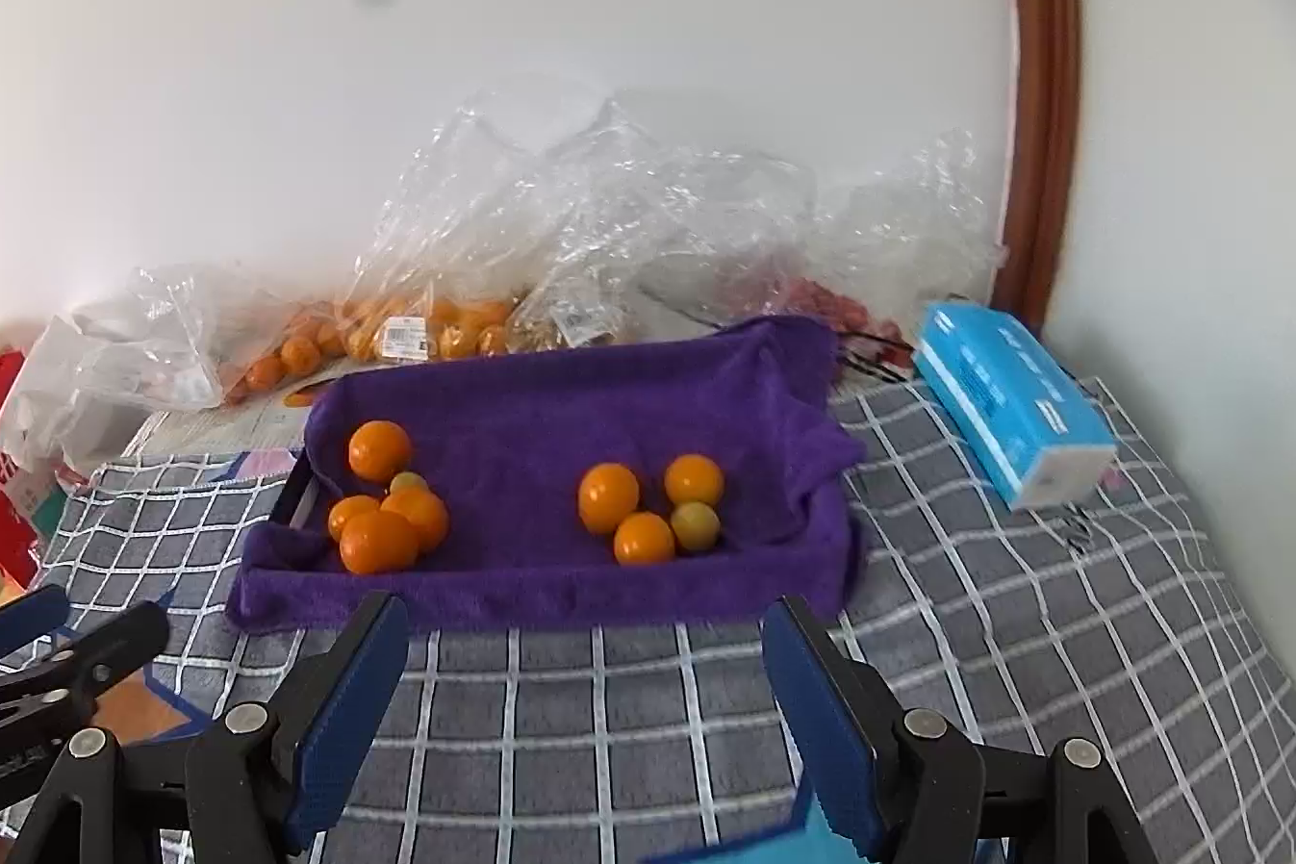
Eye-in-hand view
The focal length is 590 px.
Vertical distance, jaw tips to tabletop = 5.6 in.
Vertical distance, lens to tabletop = 9.8 in.
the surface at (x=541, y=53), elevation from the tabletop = 10.4 in.
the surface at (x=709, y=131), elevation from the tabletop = 7.0 in.
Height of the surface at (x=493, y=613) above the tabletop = 0.6 in.
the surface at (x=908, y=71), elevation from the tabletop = 9.9 in.
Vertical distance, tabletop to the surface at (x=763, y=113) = 7.7 in.
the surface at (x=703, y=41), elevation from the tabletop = 10.5 in.
